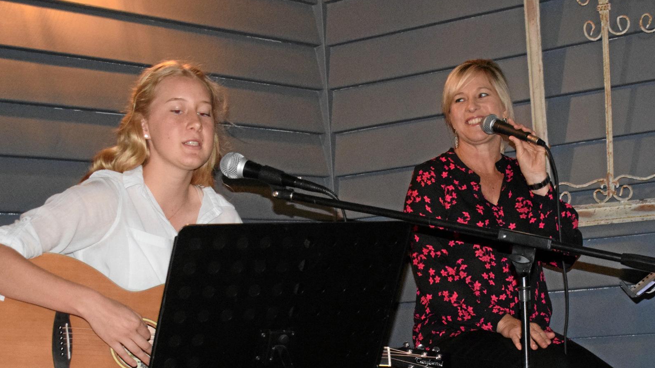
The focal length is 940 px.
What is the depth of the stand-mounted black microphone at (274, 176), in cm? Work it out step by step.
Opposite edges: (219, 169), (329, 188)
Actual size parallel to the image plane ≈ 19.5 cm
Size in pixels = √((329 − 219)² + (188 − 169)²) = 112 px
Depth = focal length × actual size ÷ size in pixels = 940 × 19.5 ÷ 112 = 163.7 cm
